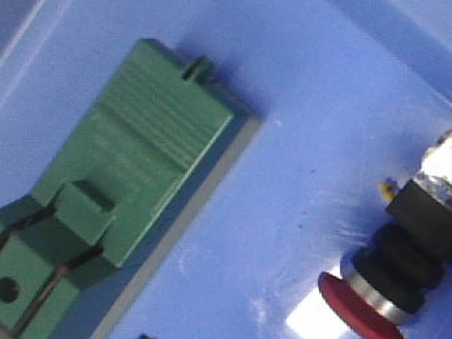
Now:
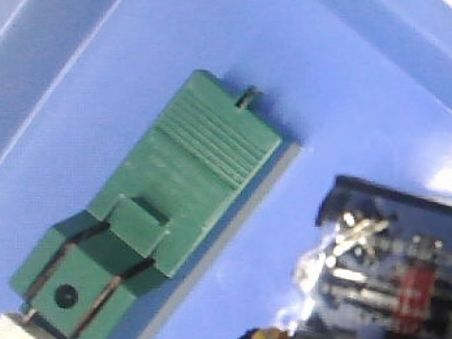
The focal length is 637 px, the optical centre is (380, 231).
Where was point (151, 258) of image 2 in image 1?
[99, 247]
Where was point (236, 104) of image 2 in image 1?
[183, 76]
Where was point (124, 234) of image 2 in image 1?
[70, 220]
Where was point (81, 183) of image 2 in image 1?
[31, 165]
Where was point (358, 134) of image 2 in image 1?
[324, 109]
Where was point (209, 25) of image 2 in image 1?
out of view
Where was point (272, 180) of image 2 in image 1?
[232, 160]
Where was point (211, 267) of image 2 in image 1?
[171, 254]
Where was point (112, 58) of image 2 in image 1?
[60, 29]
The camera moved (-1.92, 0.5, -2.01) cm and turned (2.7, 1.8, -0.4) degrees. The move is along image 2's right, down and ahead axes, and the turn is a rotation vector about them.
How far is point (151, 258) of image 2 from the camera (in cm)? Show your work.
Same point in image 1: (99, 247)
Lens distortion: small
With the camera's turn undone = (99, 247) rotated by (-2.7, -1.8, 0.4) degrees = (74, 275)
Shift in x = 74 − 151 = -77 px
Pixels from centre = 74 − 380 = -306 px
Depth = (focal length × move right − pixels from centre × move ahead) / shift = (637 × (-1.92) − (-306) × (-2.01)) / (-77) = (-1223.04 − 615.06) / (-77) = -1838.1 / (-77) = 23.9 cm
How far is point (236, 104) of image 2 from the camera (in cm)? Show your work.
Same point in image 1: (183, 76)
Lens distortion: small
With the camera's turn undone = (183, 76) rotated by (-2.7, -1.8, 0.4) degrees = (164, 105)
Shift in x = 164 − 236 = -72 px
Pixels from centre = 164 − 380 = -216 px
Depth = (focal length × move right − pixels from centre × move ahead) / shift = (637 × (-1.92) − (-216) × (-2.01)) / (-72) = (-1223.04 − 434.16) / (-72) = -1657.2 / (-72) = 23.0 cm
